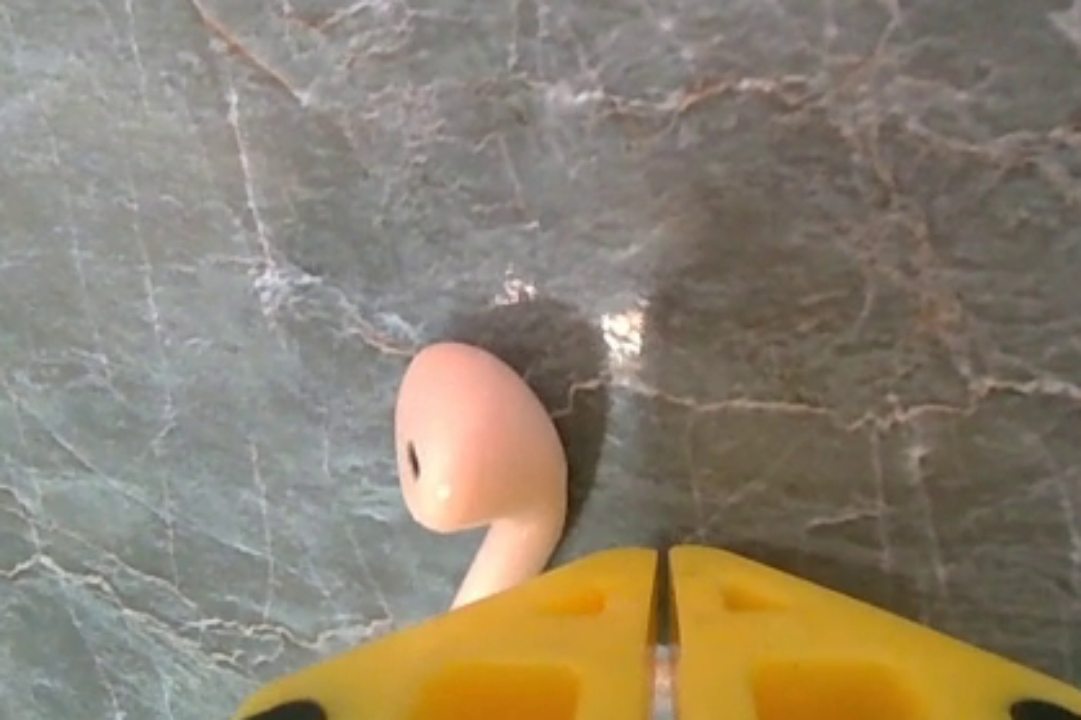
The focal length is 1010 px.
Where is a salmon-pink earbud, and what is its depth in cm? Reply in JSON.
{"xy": [476, 442], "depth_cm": 8.4}
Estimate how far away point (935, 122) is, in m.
0.07
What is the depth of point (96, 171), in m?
0.10
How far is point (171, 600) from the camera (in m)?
0.12
